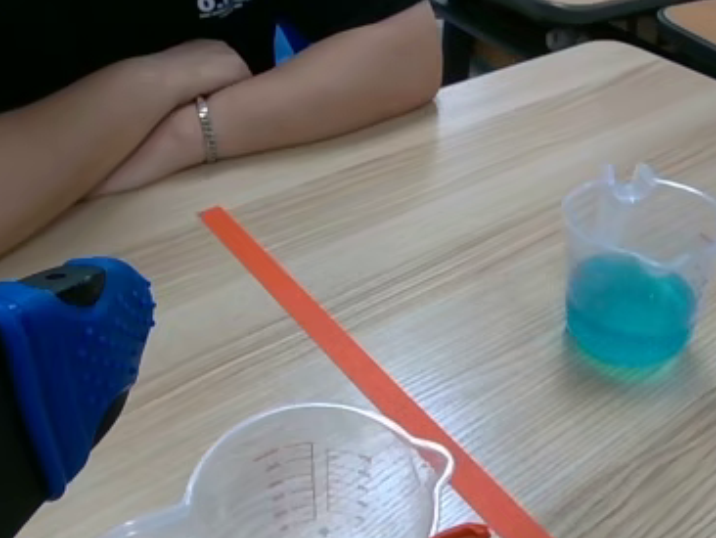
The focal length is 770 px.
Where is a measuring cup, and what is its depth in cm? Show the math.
Position in the image: (648, 237)
Endpoints: (590, 354), (664, 181)
Size in the image = sqrt((664 - 590)^2 + (354 - 181)^2) = 188 px
Physical size ≈ 11.7 cm
Distance = focal length * physical size / size in the image = 770 * 11.7 / 188 = 47.9 cm
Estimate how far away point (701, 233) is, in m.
0.453
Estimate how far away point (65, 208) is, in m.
0.550
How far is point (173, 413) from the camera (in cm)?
42.5
